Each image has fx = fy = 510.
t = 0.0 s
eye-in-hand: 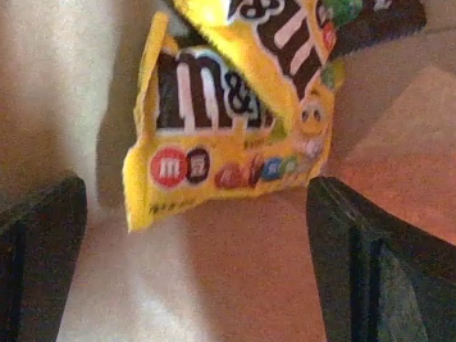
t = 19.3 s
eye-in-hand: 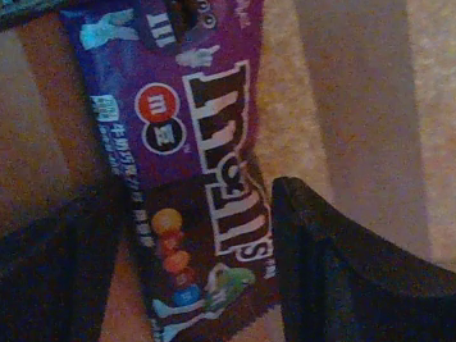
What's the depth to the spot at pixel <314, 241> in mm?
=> Roughly 94 millimetres.
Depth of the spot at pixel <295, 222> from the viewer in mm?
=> Somewhere near 109 millimetres.
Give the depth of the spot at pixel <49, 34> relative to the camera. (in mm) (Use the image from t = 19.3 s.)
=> 122 millimetres.
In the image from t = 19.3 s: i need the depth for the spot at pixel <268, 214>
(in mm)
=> About 146 millimetres from the camera.
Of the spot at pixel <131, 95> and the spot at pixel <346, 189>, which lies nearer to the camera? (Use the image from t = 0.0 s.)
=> The spot at pixel <346, 189> is nearer.
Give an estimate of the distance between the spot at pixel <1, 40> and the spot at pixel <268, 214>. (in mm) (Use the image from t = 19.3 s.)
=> It comes to 83 millimetres.
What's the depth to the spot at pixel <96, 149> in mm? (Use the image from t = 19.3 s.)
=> Around 142 millimetres.
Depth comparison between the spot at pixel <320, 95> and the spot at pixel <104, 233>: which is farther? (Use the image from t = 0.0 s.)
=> I think the spot at pixel <320, 95>.
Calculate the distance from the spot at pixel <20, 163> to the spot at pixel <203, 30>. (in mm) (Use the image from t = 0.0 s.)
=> It comes to 66 millimetres.
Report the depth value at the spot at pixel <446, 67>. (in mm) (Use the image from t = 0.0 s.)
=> I'd estimate 227 millimetres.
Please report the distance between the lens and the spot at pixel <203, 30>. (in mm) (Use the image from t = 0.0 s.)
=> About 154 millimetres from the camera.
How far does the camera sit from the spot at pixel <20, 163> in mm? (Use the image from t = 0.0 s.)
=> The spot at pixel <20, 163> sits about 135 millimetres away.
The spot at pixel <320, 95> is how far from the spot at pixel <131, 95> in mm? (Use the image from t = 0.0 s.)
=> My estimate is 81 millimetres.
